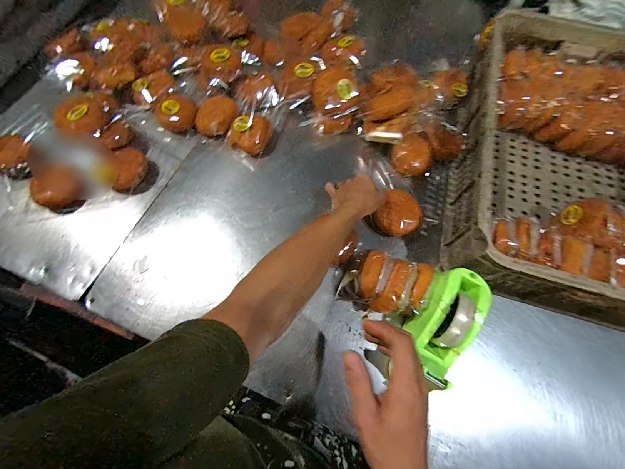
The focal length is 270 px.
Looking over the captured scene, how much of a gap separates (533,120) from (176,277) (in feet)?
2.717

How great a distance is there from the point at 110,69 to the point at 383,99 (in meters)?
0.623

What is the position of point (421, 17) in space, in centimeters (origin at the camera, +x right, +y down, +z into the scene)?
(38.7, -76.7, 96.4)

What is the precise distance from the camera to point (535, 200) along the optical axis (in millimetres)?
595

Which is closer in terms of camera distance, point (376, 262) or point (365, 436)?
point (365, 436)

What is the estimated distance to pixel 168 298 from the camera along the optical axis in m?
0.500

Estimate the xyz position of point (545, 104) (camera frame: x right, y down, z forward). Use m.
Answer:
(0.507, -0.282, 0.593)

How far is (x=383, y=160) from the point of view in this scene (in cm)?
60.3

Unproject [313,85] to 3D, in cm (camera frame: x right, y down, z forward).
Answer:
(0.1, -33.4, 61.0)

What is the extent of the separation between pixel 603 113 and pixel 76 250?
1.105 m

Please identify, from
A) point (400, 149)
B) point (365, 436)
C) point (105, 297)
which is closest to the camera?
point (365, 436)

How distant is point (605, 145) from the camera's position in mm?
593

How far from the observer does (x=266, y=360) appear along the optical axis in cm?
46.6

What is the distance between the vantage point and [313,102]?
61.7cm

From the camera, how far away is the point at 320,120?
0.623 metres

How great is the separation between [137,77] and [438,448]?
0.958 m

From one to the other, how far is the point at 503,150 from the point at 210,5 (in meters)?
0.800

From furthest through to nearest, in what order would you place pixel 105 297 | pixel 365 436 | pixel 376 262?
pixel 105 297, pixel 376 262, pixel 365 436

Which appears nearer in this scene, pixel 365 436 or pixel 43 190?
pixel 365 436

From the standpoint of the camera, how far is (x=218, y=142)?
62.2 cm

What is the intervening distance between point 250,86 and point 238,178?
0.742 feet

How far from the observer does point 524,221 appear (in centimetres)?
47.0

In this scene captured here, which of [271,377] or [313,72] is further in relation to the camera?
[313,72]
